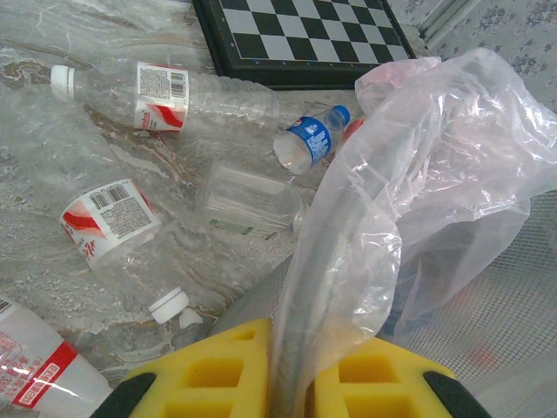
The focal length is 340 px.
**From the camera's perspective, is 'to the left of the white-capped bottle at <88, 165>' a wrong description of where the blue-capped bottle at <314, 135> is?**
yes

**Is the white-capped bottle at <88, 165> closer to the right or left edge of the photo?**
left

